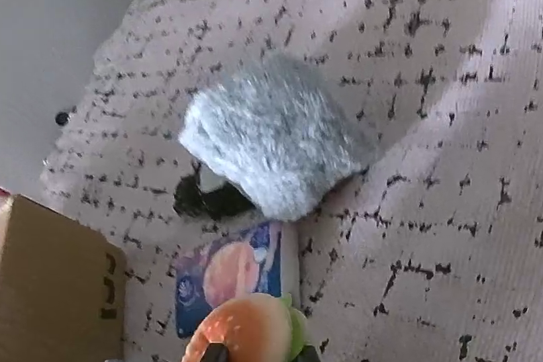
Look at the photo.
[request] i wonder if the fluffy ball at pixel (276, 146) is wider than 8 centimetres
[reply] nope
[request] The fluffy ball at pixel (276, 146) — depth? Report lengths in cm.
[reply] ~19.8 centimetres
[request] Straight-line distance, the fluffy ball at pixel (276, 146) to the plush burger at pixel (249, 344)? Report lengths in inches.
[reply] ~3.7 inches
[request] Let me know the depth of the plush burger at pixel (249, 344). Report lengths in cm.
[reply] ~13.0 centimetres
